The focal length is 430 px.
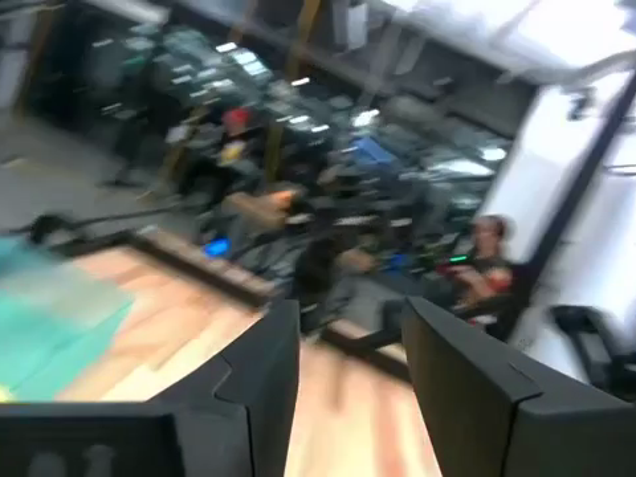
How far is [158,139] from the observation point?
394.4 centimetres

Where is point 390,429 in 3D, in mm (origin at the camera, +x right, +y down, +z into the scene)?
(105, 278, 621)

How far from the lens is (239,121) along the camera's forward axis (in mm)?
3863

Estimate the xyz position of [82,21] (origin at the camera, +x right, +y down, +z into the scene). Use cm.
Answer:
(-214.0, -197.0, 383.8)

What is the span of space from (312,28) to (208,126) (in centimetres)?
125.7

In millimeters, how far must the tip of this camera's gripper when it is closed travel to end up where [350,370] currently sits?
689

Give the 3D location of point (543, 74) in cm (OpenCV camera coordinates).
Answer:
(195.3, -141.7, 373.6)

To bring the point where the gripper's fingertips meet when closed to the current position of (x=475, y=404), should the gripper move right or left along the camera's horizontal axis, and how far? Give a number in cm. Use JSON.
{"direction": "right", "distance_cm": 1.7}

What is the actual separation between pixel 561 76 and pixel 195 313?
160.79 inches

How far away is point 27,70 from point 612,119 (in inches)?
182.55

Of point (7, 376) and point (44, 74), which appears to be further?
point (44, 74)

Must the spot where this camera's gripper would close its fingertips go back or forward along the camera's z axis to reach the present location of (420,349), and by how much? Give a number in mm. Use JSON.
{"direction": "back", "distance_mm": 18}

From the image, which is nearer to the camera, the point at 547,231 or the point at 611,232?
the point at 547,231

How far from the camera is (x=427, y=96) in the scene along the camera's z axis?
150.07 inches

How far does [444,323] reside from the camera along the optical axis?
0.088m

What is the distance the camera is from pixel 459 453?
0.248 feet

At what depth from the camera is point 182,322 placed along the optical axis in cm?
64.5

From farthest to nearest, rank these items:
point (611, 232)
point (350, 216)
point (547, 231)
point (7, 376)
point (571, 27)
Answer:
point (611, 232), point (571, 27), point (547, 231), point (350, 216), point (7, 376)

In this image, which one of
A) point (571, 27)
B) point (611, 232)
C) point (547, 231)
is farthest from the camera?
point (611, 232)

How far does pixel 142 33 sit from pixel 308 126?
1.712m

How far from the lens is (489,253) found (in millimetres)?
2172

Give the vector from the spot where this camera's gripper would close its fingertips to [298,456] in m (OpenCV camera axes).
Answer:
(-0.030, 0.223, 0.364)

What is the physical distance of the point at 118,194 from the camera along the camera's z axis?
384.4 cm

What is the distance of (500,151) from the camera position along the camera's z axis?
386.3 cm

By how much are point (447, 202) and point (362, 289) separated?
48.79 inches

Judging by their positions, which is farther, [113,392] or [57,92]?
[57,92]

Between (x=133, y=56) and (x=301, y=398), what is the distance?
13.524ft
